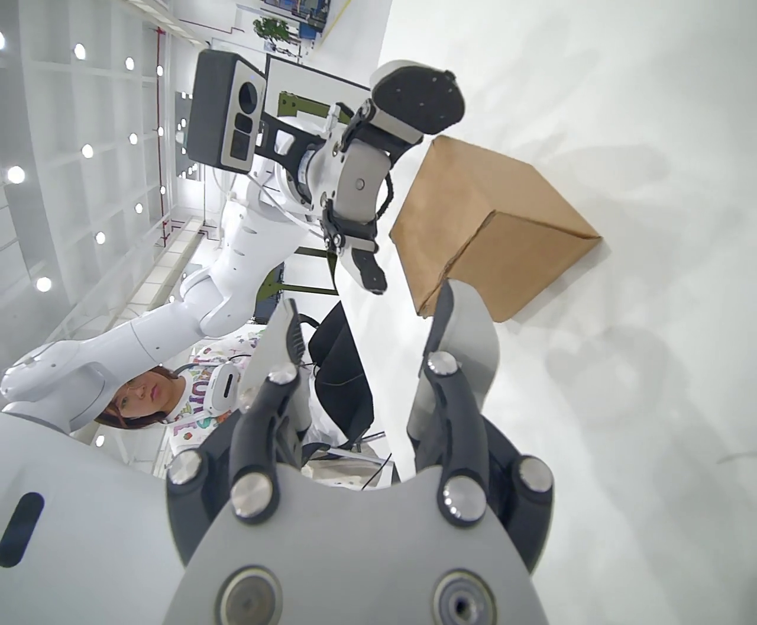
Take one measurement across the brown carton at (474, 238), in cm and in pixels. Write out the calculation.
Actual size ≈ 11.0 cm
Endpoints: (415, 178), (532, 298)
Size in the image = √((532 − 415)² + (298 − 178)²) = 168 px
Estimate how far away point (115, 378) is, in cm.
44.5
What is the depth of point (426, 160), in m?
0.178
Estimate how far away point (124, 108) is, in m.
4.163
